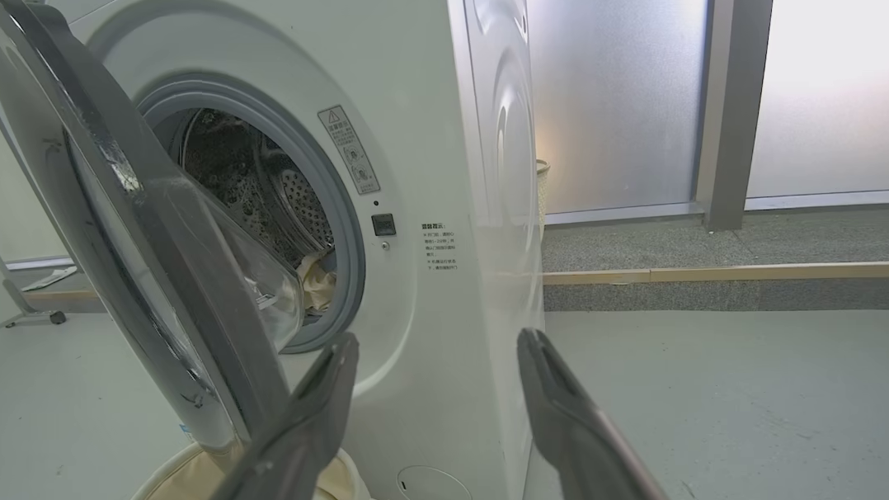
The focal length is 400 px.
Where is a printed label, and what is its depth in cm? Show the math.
Location: (335, 119)
Endpoints: (328, 108), (372, 191)
Size in the image = sqrt((372 - 328)^2 + (191 - 108)^2) = 94 px
Actual size ≈ 8.8 cm
Depth = focal length * actual size / size in the image = 400 * 8.8 / 94 = 37.4 cm
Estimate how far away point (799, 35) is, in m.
0.988
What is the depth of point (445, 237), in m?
0.392
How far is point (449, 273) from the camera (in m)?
0.409
